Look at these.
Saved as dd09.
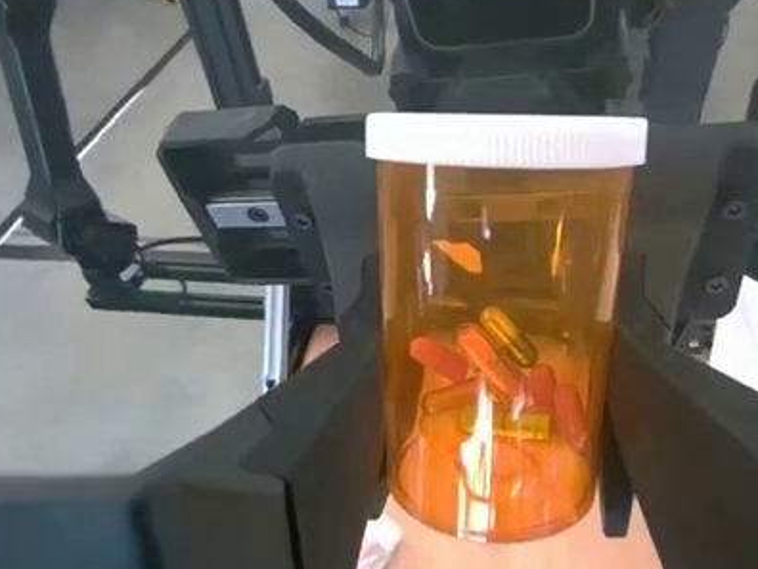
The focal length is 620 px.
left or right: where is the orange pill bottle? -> right
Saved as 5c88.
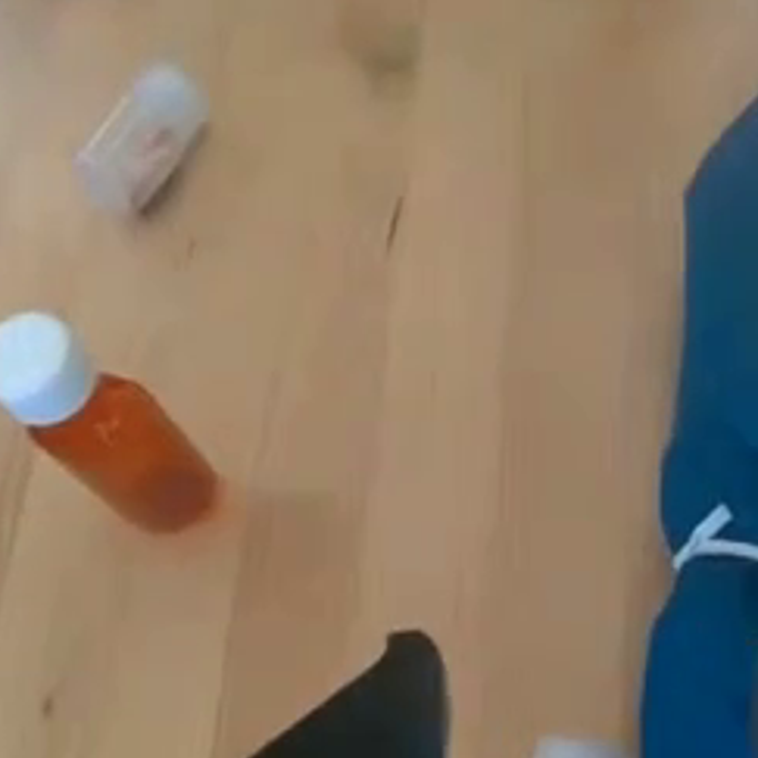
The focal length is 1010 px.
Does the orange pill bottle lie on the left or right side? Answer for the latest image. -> left
